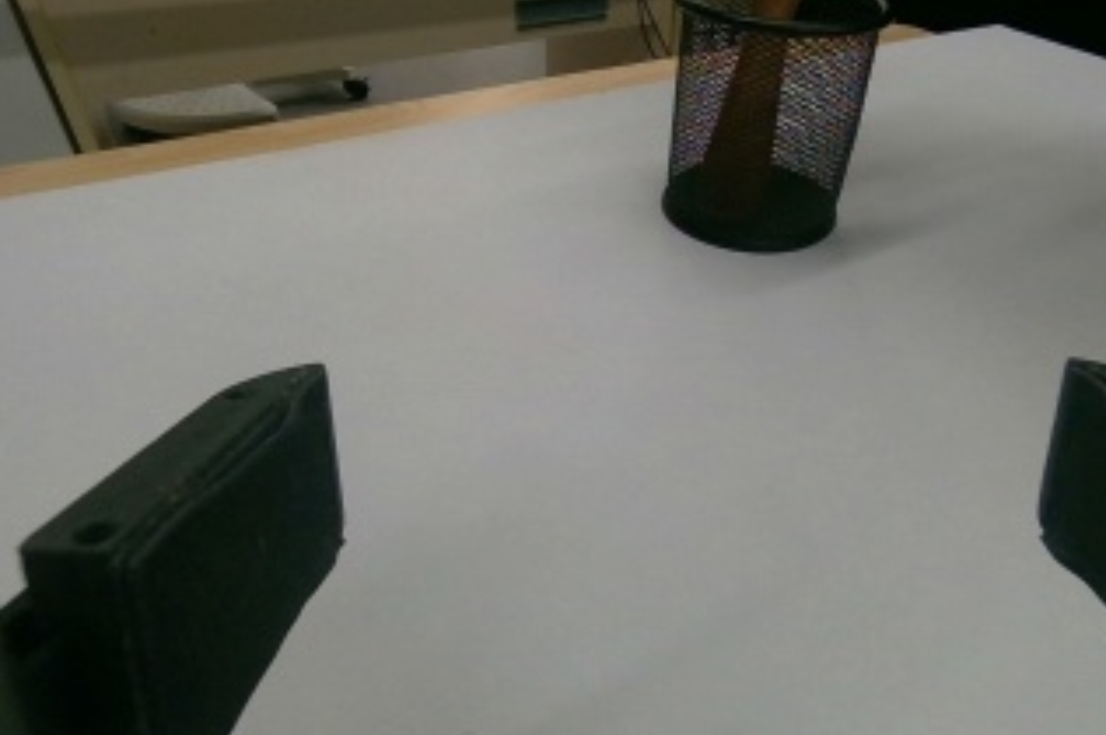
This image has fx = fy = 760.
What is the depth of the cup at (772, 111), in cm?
31.3
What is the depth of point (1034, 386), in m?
0.268
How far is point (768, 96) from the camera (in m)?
0.298
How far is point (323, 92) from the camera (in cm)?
205.7
